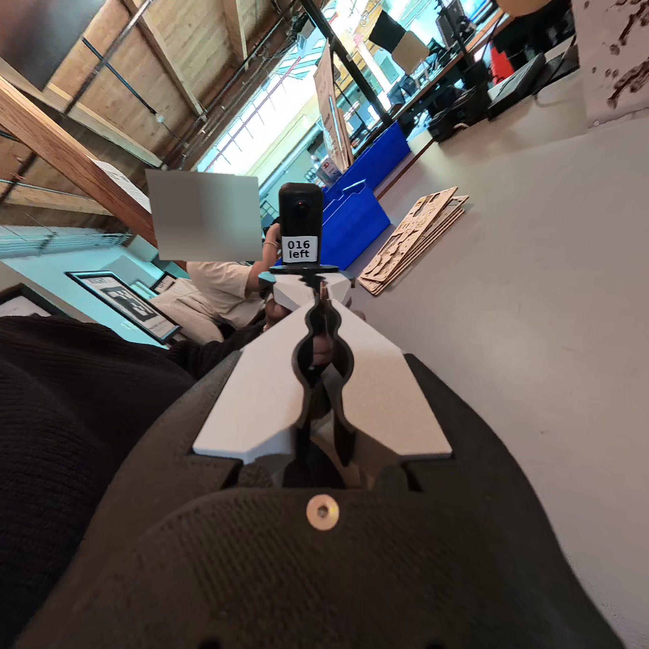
Operator: distance camera the seated person at 224,291
A) 1.18 m
B) 0.31 m
C) 0.60 m
Robot: A
Operator: What's the depth of point 608,311 in this frame?
A) 0.16 m
B) 0.26 m
Robot: A
Operator: Estimate how far from the lens point 407,122 is.
A) 20.47 m
B) 5.63 m
C) 2.95 m
D) 10.74 m
Robot: C
Operator: Check the photo: how much farther is point 148,53 than point 32,25?
A) 0.90 m
B) 1.92 m
Robot: B
Operator: If I'm looking through this camera, how far away is point 76,103?
A) 10.65 m
B) 6.98 m
C) 4.57 m
D) 2.99 m
Robot: D
Operator: From this vantage point, how far off is point 135,145?
A) 2.09 m
B) 4.18 m
Robot: B
Operator: Is the gap between the camera and point 193,352 smaller than 0.5 m?
A) Yes
B) No
Robot: A
Operator: So how far is the seated person at 224,291 from point 135,145?
A) 6.56 m
B) 9.19 m
C) 3.34 m
D) 4.68 m
Robot: D
